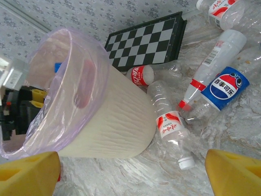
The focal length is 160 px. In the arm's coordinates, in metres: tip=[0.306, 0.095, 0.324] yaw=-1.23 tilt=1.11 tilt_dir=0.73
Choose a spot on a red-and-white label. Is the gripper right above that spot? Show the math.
Red-and-white label: pixel (170, 124)
Going straight down, the gripper lands at: (230, 178)
Gap right in the image ≈ -0.076 m
Gap up in the image ≈ 0.111 m
Image right, in the arm's axes = (cos(yaw), sin(yaw)) = (cos(-1.23), sin(-1.23)) = (0.334, -0.942)
Image up, in the arm's axes = (-sin(yaw), cos(yaw)) = (0.942, 0.334)
Move = gap right × image right + gap up × image up = -0.076 × (0.334, -0.942) + 0.111 × (0.942, 0.334) = (0.079, 0.109) m
Goal = tip + move = (0.306, 0.095) + (0.079, 0.109) = (0.385, 0.204) m
Distance to move = √(0.079² + 0.109²) = 0.135 m
Lined up (within 0.02 m)? 0.135 ≥ 0.02, so no
